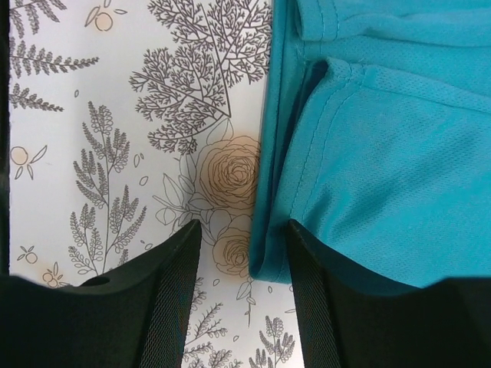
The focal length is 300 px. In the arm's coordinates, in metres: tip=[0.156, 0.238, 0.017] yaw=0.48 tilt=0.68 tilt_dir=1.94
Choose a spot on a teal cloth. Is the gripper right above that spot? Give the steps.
Teal cloth: pixel (377, 157)
Spot straight below the gripper: (242, 222)
Error right in the image ≈ 0.066 m
Error up in the image ≈ 0.033 m
Image right, in the arm's axes = (cos(yaw), sin(yaw)) = (cos(0.48), sin(0.48)) = (0.887, 0.462)
Image up, in the arm's axes = (-sin(yaw), cos(yaw)) = (-0.462, 0.887)
Move = error right × image right + error up × image up = 0.066 × (0.887, 0.462) + 0.033 × (-0.462, 0.887) = (0.043, 0.060) m
New position = tip + move = (0.156, 0.238) + (0.043, 0.060) = (0.199, 0.298) m
Distance to move = √(0.043² + 0.060²) = 0.074 m
Lined up (within 0.02 m)? 0.074 ≥ 0.02, so no
